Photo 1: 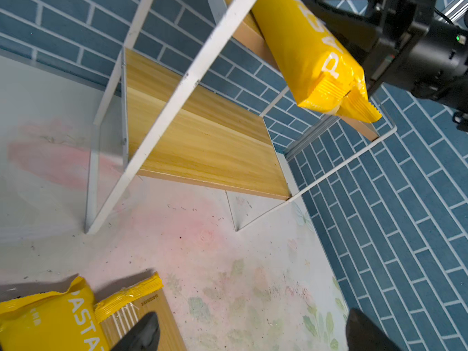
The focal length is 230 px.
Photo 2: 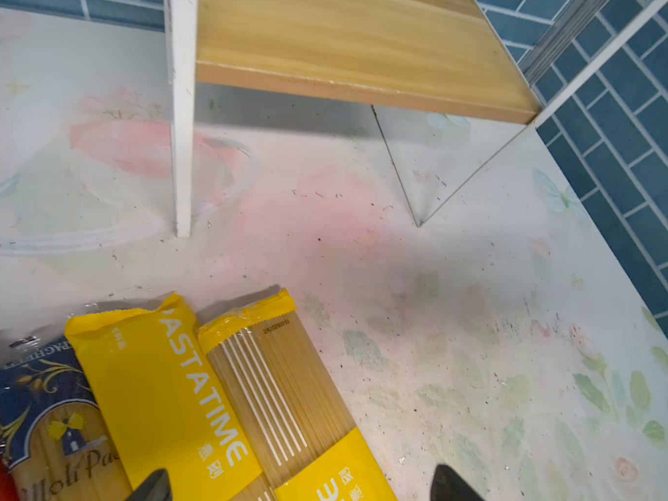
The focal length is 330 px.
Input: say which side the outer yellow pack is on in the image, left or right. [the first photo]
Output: left
